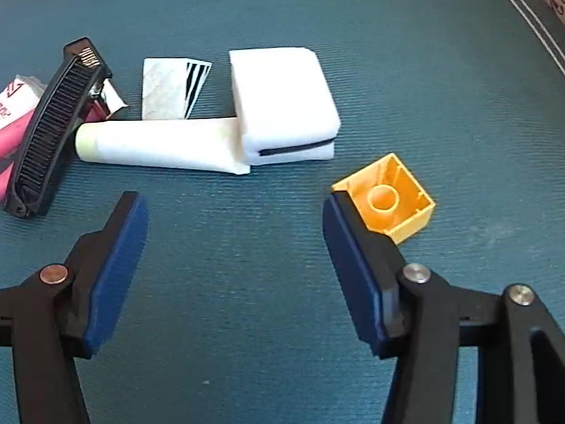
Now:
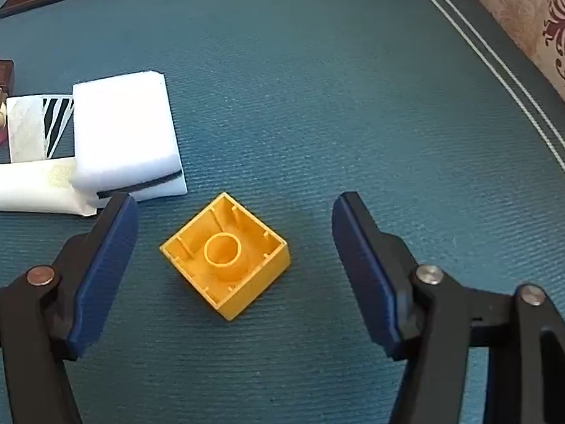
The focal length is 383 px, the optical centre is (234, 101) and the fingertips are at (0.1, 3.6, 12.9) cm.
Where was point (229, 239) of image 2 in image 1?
[390, 191]
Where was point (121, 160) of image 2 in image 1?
[283, 124]
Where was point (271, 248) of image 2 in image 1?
[422, 206]
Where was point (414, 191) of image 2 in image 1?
[511, 178]
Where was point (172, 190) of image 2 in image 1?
[321, 154]
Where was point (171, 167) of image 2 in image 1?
[329, 134]
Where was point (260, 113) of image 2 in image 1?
[388, 96]
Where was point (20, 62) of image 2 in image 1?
[128, 29]
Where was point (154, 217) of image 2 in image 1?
[303, 176]
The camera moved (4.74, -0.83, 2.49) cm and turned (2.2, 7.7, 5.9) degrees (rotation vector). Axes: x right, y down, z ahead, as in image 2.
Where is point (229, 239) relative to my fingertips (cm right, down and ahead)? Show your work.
In image 1: (390, 191)
Lens distortion: too large to triangulate
Estimated depth ≈ 12.4 cm
Right of the camera ≈ -0.2 cm
Down from the camera ≈ 4.7 cm
From the fingertips = (right, down, depth) - fingertips = (-0.2, 4.7, 12.4) - (0.1, 3.6, 12.9) = (-0.3, 1.1, -0.5) cm
Is that point where the fingertips would close? yes
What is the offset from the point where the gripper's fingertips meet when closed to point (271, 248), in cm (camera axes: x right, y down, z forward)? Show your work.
In image 1: (422, 206)
Lens distortion: too large to triangulate
Estimated depth ≈ 12.1 cm
Right of the camera ≈ 1.2 cm
Down from the camera ≈ 4.9 cm
From the fingertips = (right, down, depth) - fingertips = (1.2, 4.9, 12.1) - (0.1, 3.6, 12.9) = (1.1, 1.3, -0.8) cm
Is that point where the fingertips would close? yes
